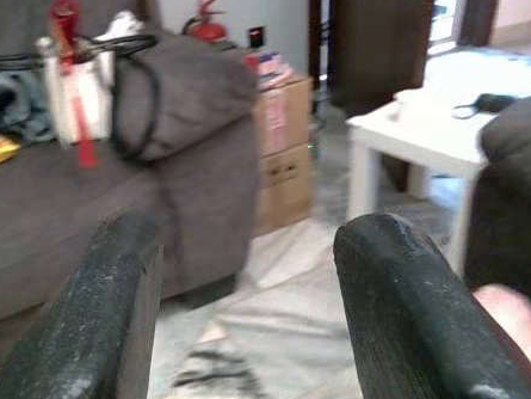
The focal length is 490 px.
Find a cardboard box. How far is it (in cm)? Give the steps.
Location: (282, 110)
Opposite edges: (283, 86), (283, 151)
Apparent size = 151 − 86 = 65 px
Actual size ≈ 16.5 cm
Depth = focal length × actual size / apparent size = 490 × 16.5 / 65 = 124.4 cm
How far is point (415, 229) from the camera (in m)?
0.09
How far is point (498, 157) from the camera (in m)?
0.62
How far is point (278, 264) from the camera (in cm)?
124.2
